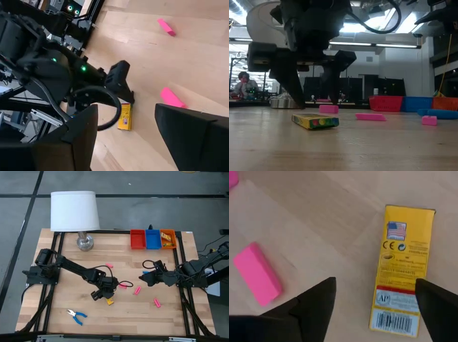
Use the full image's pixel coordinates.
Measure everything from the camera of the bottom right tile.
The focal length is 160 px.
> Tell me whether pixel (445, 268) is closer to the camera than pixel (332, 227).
yes
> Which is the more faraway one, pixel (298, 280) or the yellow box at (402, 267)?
pixel (298, 280)
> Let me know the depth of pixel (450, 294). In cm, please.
7.5
